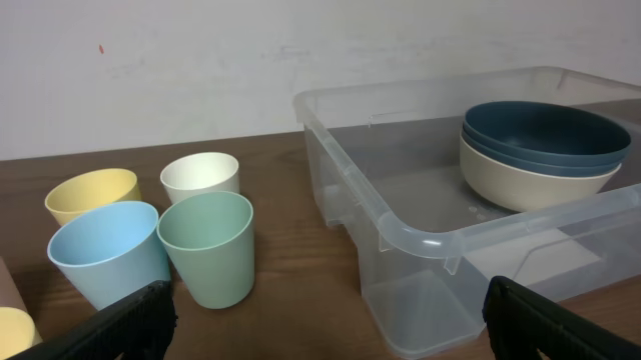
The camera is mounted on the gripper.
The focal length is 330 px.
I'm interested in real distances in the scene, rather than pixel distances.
Question: Find the distance between the spot at (120,133) and the spot at (370,315).
Answer: I'd say 0.529 metres.

Question: Does the spot at (603,221) sit beyond the 0.1 metres mark from the camera?
Answer: Yes

Question: Work out how far the spot at (412,246) is from the camera's viewpoint.
Answer: 0.162 metres.

